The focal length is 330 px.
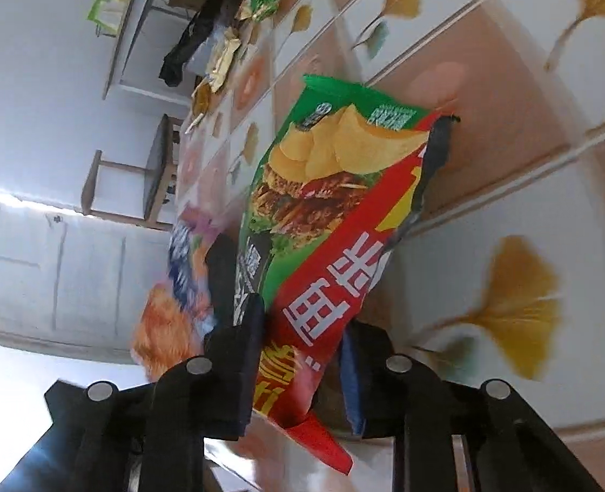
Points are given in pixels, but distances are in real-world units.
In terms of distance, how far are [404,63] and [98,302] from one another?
2061 millimetres

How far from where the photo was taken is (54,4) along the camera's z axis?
1373 millimetres

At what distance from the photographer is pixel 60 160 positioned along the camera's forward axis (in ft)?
4.945

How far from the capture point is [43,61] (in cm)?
138.7

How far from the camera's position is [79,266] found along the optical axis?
1684 mm

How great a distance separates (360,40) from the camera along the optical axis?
0.198 meters

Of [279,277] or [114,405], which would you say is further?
[279,277]

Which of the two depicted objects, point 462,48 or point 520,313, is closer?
point 520,313

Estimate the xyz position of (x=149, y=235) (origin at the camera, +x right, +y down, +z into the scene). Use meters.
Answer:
(-0.971, -0.056, 1.957)

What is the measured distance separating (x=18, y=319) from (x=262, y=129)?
2037 millimetres

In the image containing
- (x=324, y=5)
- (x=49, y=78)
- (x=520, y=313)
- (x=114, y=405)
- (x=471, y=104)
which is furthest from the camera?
(x=49, y=78)

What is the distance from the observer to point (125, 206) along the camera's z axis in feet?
5.083

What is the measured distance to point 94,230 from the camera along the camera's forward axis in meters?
1.769

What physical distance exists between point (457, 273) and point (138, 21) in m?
1.210

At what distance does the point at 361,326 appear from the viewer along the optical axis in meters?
0.100

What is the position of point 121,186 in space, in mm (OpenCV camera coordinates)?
(-944, -299, 1537)

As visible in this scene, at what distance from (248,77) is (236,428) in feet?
1.271

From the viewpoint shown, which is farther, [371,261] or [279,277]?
[279,277]

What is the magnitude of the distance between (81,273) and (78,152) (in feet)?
2.381

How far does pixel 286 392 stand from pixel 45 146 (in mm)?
2091

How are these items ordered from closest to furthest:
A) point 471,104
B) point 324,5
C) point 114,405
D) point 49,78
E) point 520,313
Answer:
point 114,405, point 520,313, point 471,104, point 324,5, point 49,78

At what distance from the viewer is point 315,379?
0.357 feet

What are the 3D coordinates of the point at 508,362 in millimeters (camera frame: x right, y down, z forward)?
(75, 44, 99)
